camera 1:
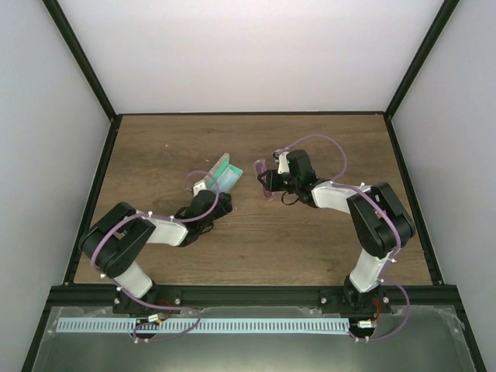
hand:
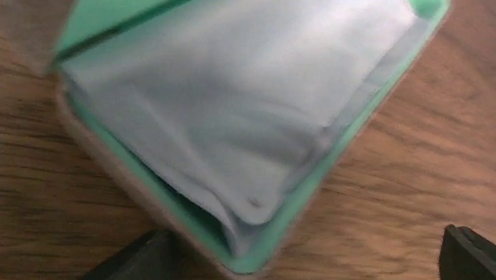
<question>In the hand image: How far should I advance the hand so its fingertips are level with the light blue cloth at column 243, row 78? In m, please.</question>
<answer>0.035 m</answer>
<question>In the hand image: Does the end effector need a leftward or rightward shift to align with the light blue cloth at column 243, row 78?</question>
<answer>left</answer>
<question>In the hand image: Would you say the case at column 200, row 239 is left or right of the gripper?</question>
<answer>left</answer>
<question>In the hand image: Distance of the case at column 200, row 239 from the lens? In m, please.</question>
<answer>0.092 m</answer>
